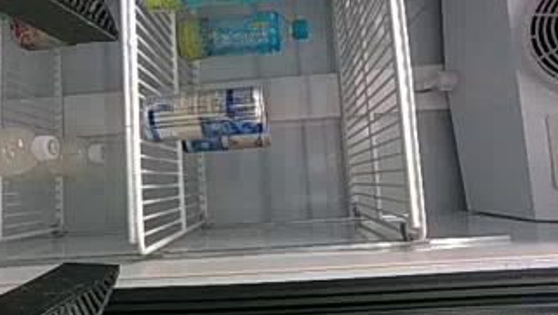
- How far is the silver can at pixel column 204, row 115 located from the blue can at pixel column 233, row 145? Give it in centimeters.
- Roughly 16.2 cm in a straight line.
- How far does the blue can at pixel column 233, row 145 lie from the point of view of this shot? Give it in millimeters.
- 562 mm, roughly.
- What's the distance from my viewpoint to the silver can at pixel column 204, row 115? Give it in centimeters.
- Depth: 40.3 cm.
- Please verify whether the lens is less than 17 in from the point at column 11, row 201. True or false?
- False
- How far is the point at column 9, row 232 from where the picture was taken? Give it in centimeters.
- Somewhere near 60.1 cm.
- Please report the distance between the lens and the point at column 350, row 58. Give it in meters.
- Close to 0.641 m.
